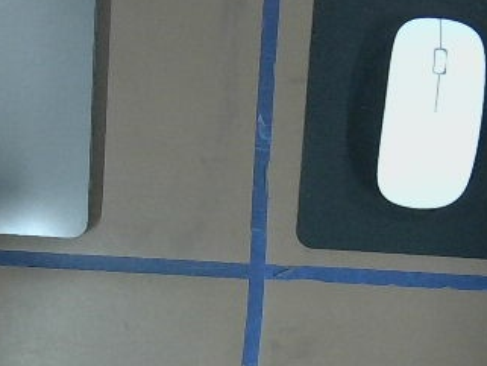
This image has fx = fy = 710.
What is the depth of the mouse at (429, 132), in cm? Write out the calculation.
Real span ≈ 11.2 cm
Endpoints: (420, 209), (444, 19)
Apparent span = √((444 - 420)² + (209 - 19)²) = 192 px
Distance from the camera = focal length · real span / apparent span = 710 · 11.2 / 192 = 41.4 cm
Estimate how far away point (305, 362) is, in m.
0.459
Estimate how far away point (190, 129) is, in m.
0.437
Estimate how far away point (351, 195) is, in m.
0.445
